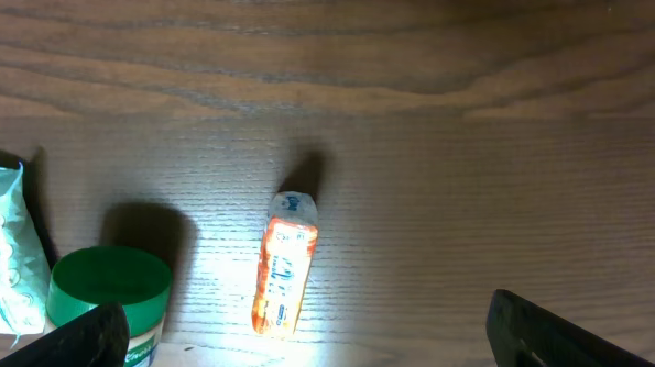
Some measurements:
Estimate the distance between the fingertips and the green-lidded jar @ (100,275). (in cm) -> Looks like 16.3 cm.
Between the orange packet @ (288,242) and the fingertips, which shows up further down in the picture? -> In the picture, the fingertips appear further down.
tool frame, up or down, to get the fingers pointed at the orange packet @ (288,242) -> It's down in the gripper's frame.
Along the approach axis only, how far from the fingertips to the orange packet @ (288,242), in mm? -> Looks like 88 mm.
